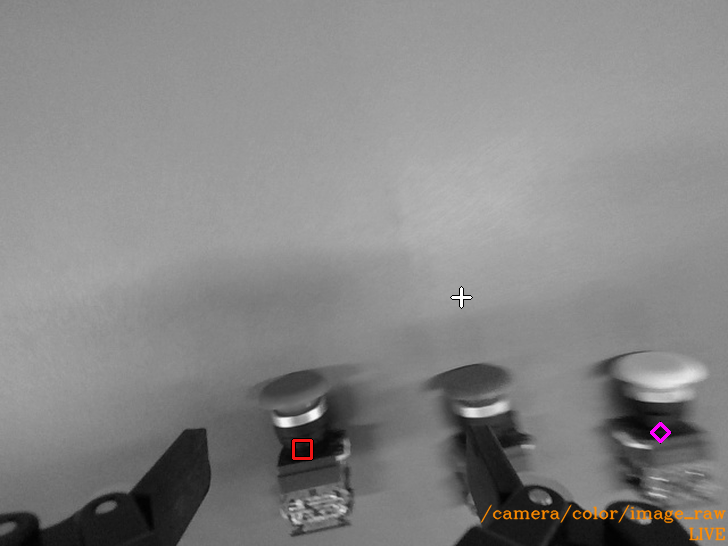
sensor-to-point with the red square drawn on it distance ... 23 cm.
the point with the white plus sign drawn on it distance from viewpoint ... 25 cm.
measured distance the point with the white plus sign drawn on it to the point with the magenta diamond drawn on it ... 13 cm.
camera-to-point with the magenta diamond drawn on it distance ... 23 cm.
